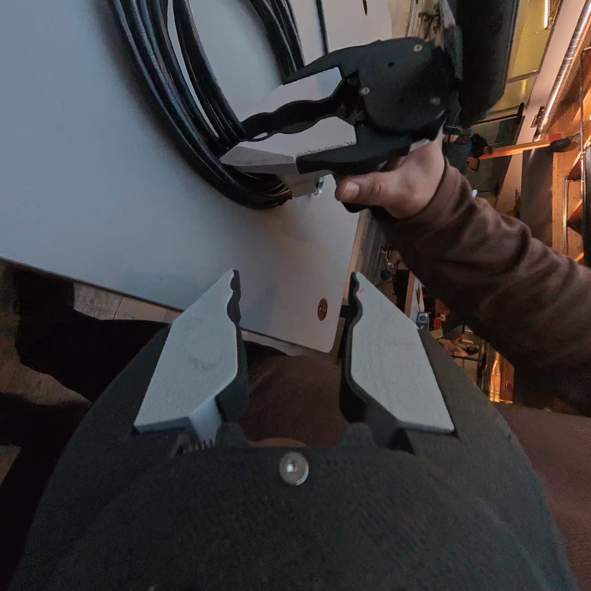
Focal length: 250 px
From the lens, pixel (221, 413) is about 0.068 m away.
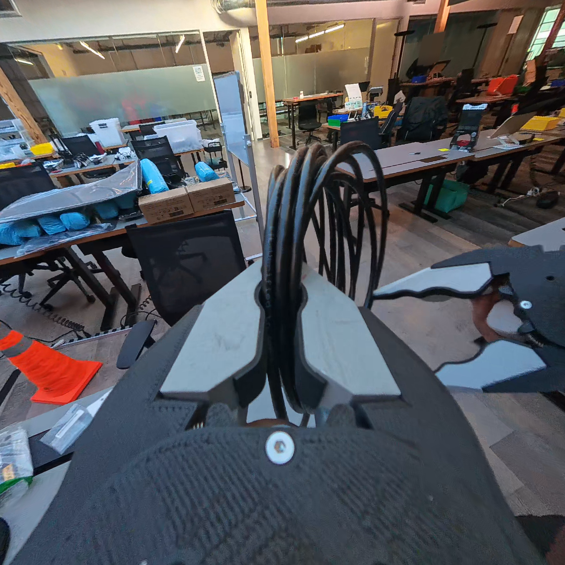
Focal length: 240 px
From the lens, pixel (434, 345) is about 1.589 m away.
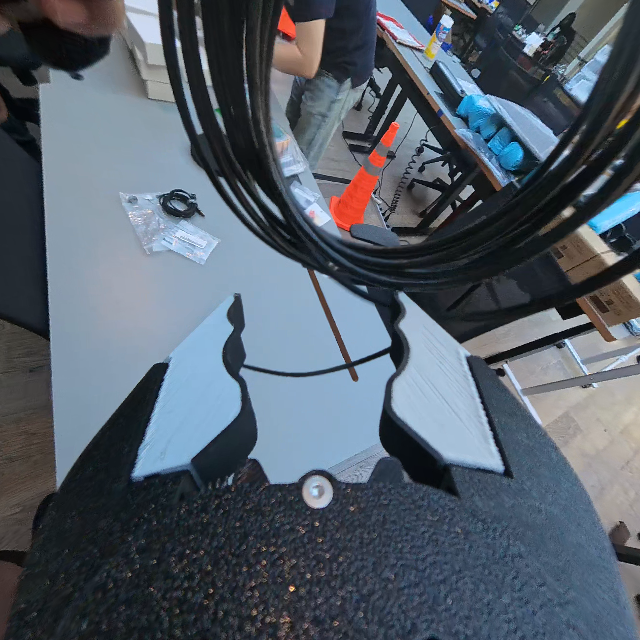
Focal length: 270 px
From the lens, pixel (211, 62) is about 0.106 m away.
